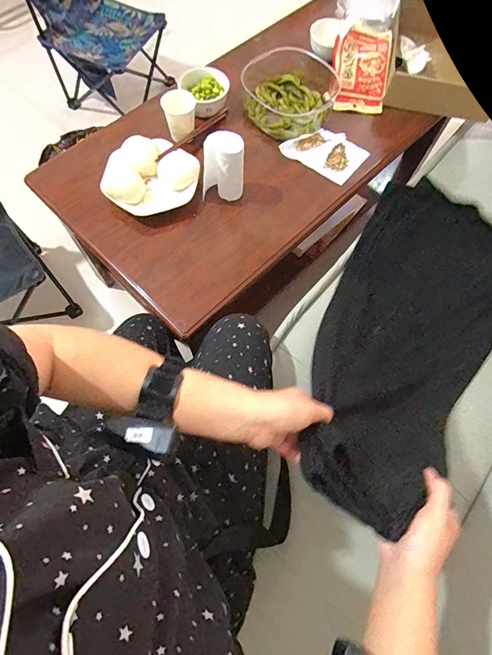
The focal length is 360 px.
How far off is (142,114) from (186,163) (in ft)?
0.605

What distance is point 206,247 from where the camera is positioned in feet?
2.380

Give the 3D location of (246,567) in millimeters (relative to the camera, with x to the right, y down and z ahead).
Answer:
(0, 305, 456)

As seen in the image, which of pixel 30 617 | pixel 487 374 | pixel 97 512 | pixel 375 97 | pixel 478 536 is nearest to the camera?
pixel 30 617

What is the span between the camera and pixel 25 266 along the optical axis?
35.35 inches

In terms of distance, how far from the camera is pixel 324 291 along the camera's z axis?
0.767 metres

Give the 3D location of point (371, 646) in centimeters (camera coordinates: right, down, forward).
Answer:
(11.5, 29.4, 32.9)

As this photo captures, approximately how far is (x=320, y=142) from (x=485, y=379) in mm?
614

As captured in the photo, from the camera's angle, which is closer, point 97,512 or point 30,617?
point 30,617

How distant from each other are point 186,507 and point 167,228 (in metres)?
0.519

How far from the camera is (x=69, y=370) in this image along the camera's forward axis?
34.0cm

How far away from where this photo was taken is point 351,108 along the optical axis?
865 millimetres

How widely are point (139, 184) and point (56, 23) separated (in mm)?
899

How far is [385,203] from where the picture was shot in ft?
2.676

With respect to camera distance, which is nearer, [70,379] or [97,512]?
[97,512]

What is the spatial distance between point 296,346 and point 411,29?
91.6 cm

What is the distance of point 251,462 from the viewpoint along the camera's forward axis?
0.533m

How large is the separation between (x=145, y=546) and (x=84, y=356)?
0.186m

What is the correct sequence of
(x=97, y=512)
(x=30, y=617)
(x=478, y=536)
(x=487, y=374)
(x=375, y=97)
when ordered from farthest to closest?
(x=375, y=97), (x=487, y=374), (x=478, y=536), (x=97, y=512), (x=30, y=617)

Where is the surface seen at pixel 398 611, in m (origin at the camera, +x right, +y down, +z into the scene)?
(0.142, 0.264, 0.332)

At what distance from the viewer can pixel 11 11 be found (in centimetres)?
146.0

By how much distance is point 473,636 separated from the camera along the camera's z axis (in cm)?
46.5

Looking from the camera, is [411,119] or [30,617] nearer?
[30,617]
